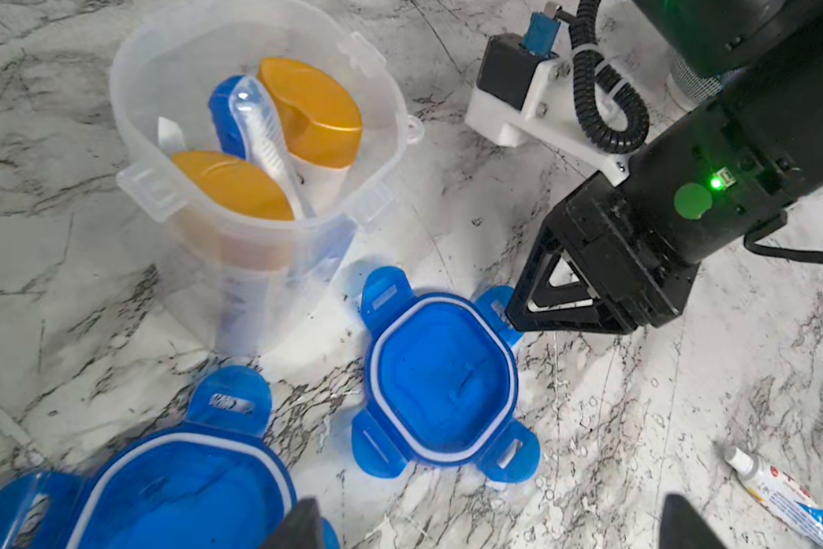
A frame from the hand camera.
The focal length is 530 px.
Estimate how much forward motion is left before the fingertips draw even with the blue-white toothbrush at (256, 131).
roughly 0.091 metres
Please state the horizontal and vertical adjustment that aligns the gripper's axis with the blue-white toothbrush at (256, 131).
left 0.067 metres, then up 0.039 metres
